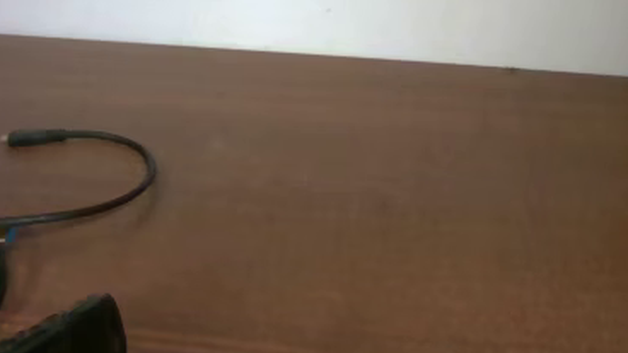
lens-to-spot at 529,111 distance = 20.1 inches
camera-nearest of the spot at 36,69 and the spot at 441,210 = the spot at 441,210
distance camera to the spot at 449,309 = 12.5 inches
